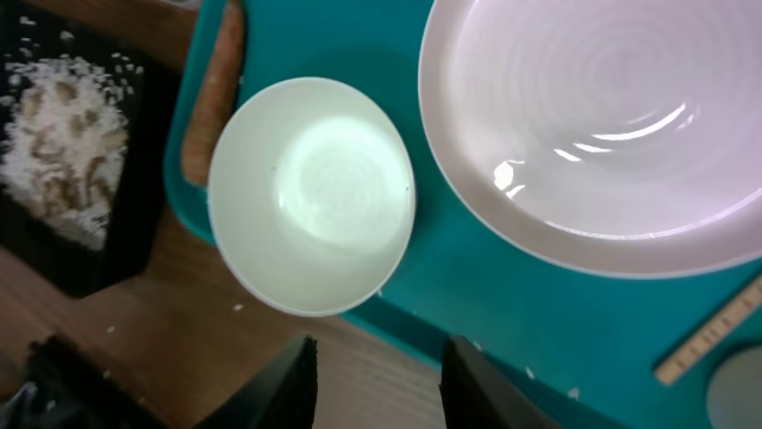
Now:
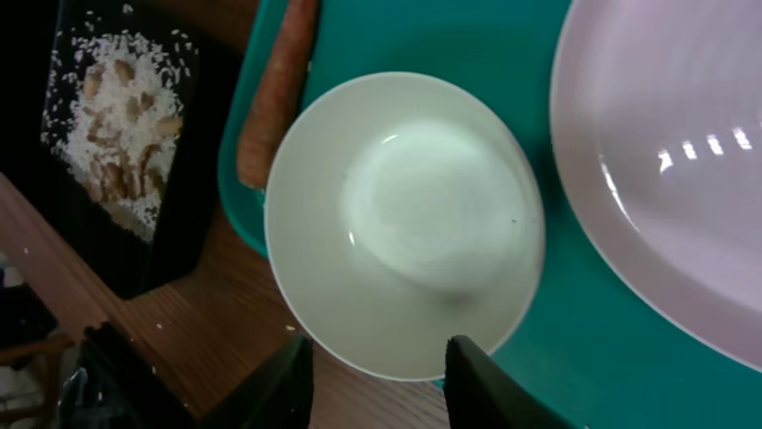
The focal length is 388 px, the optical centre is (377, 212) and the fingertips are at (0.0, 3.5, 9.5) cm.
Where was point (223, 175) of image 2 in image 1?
[169, 178]
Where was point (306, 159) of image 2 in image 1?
[241, 151]
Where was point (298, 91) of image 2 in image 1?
[232, 100]
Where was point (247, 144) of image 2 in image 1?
[189, 147]
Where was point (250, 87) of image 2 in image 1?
[190, 99]
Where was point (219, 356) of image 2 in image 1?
[173, 348]
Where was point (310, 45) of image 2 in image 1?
[240, 63]
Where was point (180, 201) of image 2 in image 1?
[129, 203]
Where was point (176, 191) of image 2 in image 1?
[125, 193]
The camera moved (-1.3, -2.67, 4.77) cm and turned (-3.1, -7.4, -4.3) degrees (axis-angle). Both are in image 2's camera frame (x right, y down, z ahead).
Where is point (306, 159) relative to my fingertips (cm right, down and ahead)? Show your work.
In image 1: (241, 151)
Lens distortion: small
Corrected for the turn = (241, 151) rotated by (3.1, 7.4, 4.3) degrees = (300, 124)
Disparity in y = 124 - 159 = -35 px
Pixels from centre = 124 - 212 = -88 px
Depth = (focal length · move down - pixels from centre · move ahead) / disparity = (388 · (-2.67) - (-88) · 4.77) / (-35) = (-1035.96 - (-419.76)) / (-35) = -616.2 / (-35) = 17.6 cm
Right of the camera = (x - centre x) · depth / focal length = (306 - 377) · 17.6 / 388 = -3.2 cm
Down from the camera = (y - centre y) · depth / focal length = (159 - 212) · 17.6 / 388 = -2.4 cm
Offset = (right, down, depth) - fingertips = (-3.2, -2.4, 17.6) - (0.0, 3.5, 9.5) = (-3.2, -5.9, 8.1) cm
Between the fingers? no
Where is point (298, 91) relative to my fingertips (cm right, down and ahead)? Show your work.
In image 1: (232, 100)
Lens distortion: small
Corrected for the turn = (232, 100) rotated by (3.1, 7.4, 4.3) degrees = (294, 73)
Disparity in y = 73 - 91 = -18 px
Pixels from centre = 73 - 212 = -139 px
Depth = (focal length · move down - pixels from centre · move ahead) / disparity = (388 · (-2.67) - (-139) · 4.77) / (-18) = (-1035.96 - (-663.03)) / (-18) = -372.93 / (-18) = 20.7 cm
Right of the camera = (x - centre x) · depth / focal length = (298 - 377) · 20.7 / 388 = -4.2 cm
Down from the camera = (y - centre y) · depth / focal length = (91 - 212) · 20.7 / 388 = -6.5 cm
Offset = (right, down, depth) - fingertips = (-4.2, -6.5, 20.7) - (0.0, 3.5, 9.5) = (-4.2, -10.0, 11.2) cm
Between the fingers? no
